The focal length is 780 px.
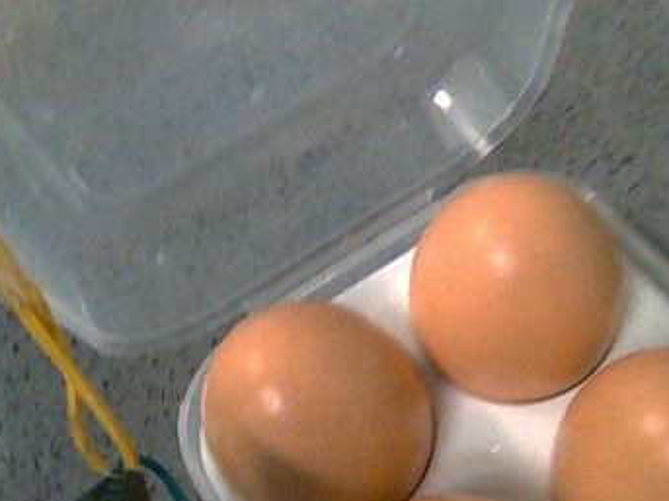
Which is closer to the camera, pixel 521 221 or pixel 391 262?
pixel 521 221

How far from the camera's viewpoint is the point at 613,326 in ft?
0.46

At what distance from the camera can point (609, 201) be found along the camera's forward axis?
211mm

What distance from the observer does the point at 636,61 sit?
0.24 metres

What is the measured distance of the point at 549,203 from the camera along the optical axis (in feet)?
0.47

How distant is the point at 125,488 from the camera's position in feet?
0.30

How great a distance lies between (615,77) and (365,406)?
0.509ft

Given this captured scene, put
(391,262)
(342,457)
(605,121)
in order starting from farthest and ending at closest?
(605,121)
(391,262)
(342,457)

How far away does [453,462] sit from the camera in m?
0.14

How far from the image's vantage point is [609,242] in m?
0.14

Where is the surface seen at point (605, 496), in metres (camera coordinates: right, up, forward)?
(0.041, -0.038, 0.114)

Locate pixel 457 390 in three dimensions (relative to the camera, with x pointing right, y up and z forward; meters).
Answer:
(0.024, -0.027, 0.148)

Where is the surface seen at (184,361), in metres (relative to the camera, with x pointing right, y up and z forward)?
(-0.040, -0.030, 0.207)

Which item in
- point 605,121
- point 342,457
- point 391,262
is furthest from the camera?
point 605,121

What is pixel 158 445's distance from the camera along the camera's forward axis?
0.633ft

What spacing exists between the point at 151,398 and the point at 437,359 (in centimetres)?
9.0

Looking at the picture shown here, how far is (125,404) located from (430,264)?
0.10 meters

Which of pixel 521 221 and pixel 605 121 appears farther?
pixel 605 121

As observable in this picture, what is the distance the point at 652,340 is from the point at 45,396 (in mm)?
152

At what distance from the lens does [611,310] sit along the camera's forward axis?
0.14 meters

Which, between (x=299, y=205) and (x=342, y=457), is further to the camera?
(x=299, y=205)

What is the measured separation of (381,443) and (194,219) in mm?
125
